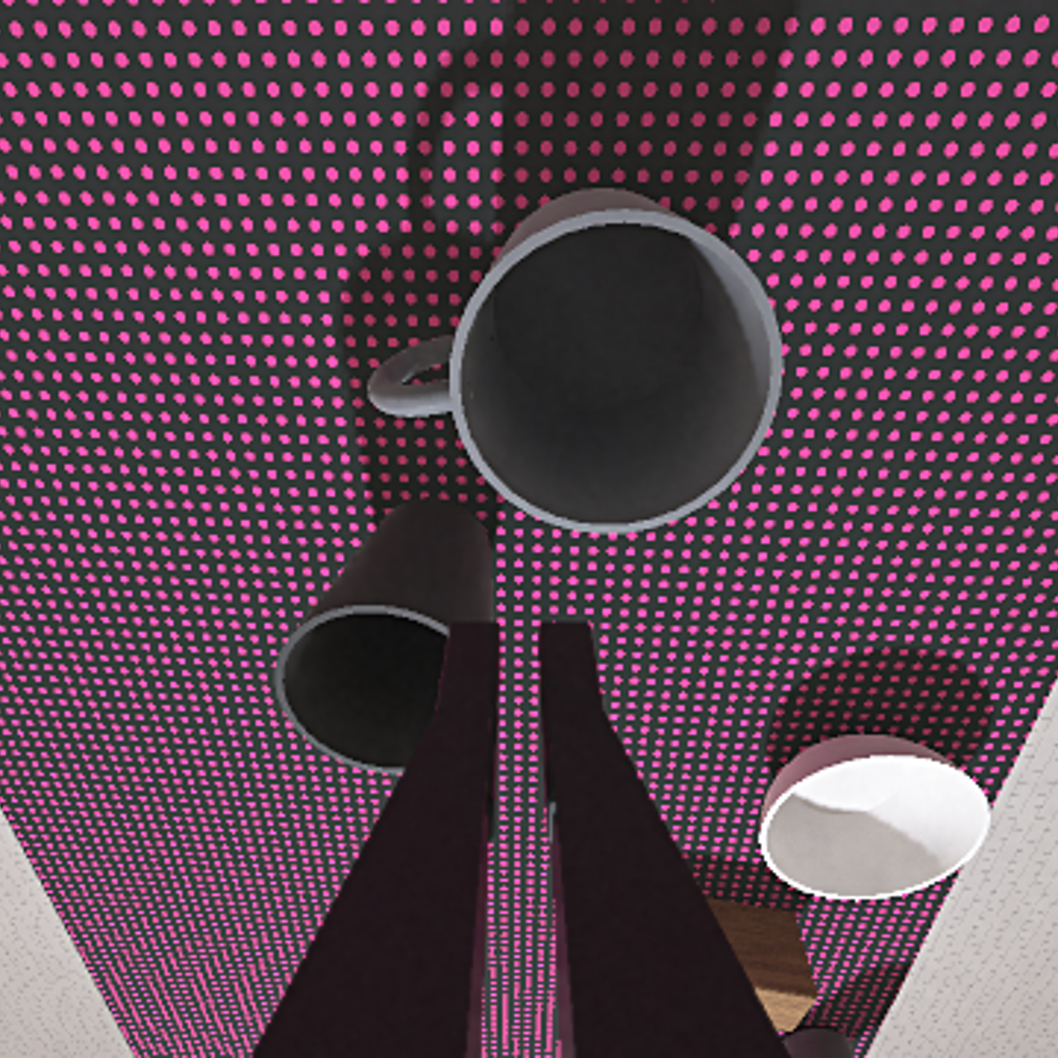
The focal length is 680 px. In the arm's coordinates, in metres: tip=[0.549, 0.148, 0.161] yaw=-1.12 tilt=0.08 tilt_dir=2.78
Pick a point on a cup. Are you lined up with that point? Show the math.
Cup: at (386, 659)
Where the gripper would land: (548, 323)
Offset right in the picture: about -0.071 m
Offset up in the picture: about -0.141 m
Picture right, in the arm's axes = (cos(yaw), sin(yaw)) = (cos(-1.12), sin(-1.12)) = (0.436, -0.900)
Picture up, in the arm's axes = (-sin(yaw), cos(yaw)) = (0.900, 0.436)
Move = offset right * picture right + offset up * picture up = -0.071 * (0.436, -0.900) + (-0.141) * (0.900, 0.436) = (-0.158, 0.002) m
New position = tip + move = (0.549, 0.148) + (-0.158, 0.002) = (0.391, 0.150) m
Distance to move = sqrt((-0.158)^2 + 0.002^2) = 0.158 m
Lined up (within 0.02 m)? 0.158 >= 0.02, so no
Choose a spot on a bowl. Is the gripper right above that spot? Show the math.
Bowl: at (871, 818)
Where the gripper would land: (548, 323)
Offset right in the picture: about 0.200 m
Offset up in the picture: about -0.289 m
Picture right, in the arm's axes = (cos(yaw), sin(yaw)) = (cos(-1.12), sin(-1.12)) = (0.436, -0.900)
Picture up, in the arm's axes = (-sin(yaw), cos(yaw)) = (0.900, 0.436)
Move = offset right * picture right + offset up * picture up = 0.200 * (0.436, -0.900) + (-0.289) * (0.900, 0.436) = (-0.173, -0.306) m
New position = tip + move = (0.549, 0.148) + (-0.173, -0.306) = (0.376, -0.158) m
Distance to move = sqrt((-0.173)^2 + (-0.306)^2) = 0.352 m
Lined up (within 0.02 m)? 0.352 >= 0.02, so no
